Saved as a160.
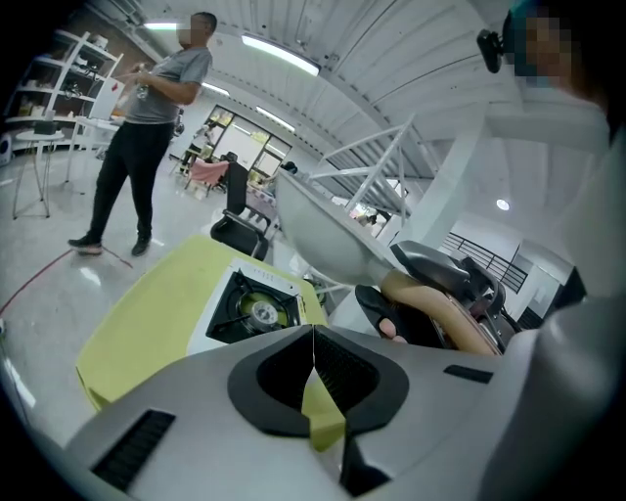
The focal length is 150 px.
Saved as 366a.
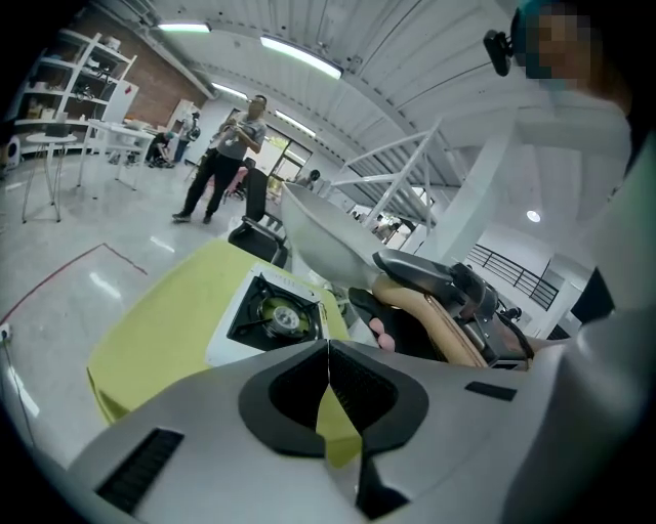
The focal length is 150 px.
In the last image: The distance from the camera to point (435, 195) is 5.28 m.
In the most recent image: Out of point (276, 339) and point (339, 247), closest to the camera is point (339, 247).
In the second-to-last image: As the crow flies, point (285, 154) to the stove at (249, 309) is 5.05 m.
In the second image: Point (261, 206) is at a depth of 1.29 m.
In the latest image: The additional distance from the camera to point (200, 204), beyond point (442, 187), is 1.11 m.
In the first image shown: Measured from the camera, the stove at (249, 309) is 0.33 m away.
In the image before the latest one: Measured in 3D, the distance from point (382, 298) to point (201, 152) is 4.60 m.
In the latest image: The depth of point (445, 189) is 1.16 m.
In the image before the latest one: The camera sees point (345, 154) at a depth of 1.70 m.
